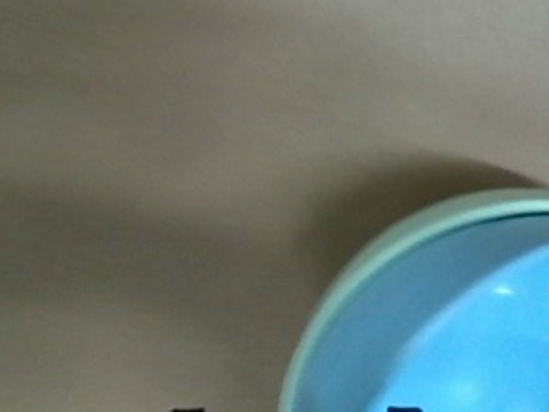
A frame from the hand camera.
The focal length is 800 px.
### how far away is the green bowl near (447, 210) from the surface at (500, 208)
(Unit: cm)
Roughly 1.5cm.

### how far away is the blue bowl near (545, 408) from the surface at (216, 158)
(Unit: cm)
Roughly 13.3cm.

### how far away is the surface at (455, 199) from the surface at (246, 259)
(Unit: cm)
Roughly 7.1cm.

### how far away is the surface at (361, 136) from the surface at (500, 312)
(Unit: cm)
Roughly 7.1cm.

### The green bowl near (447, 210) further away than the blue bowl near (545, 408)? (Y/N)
N

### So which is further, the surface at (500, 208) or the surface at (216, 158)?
The surface at (216, 158) is further.

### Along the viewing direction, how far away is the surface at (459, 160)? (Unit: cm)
I'd say 24.9cm.

